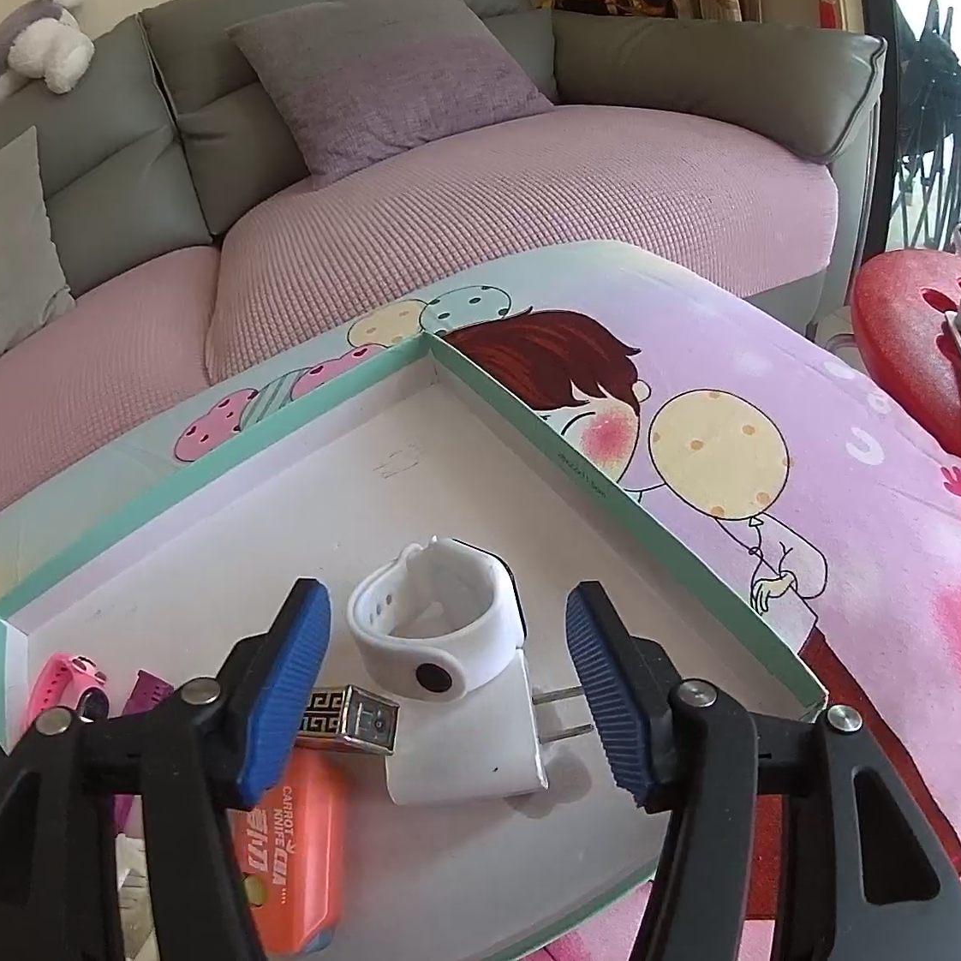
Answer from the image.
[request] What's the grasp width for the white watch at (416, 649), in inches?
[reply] Something like 1.7 inches.
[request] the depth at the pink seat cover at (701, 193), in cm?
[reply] About 45.2 centimeters from the camera.
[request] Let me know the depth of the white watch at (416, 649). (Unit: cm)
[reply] 12.3 centimeters or so.
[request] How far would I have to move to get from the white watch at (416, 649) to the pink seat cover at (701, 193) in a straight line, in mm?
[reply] They're about 534 millimeters apart.
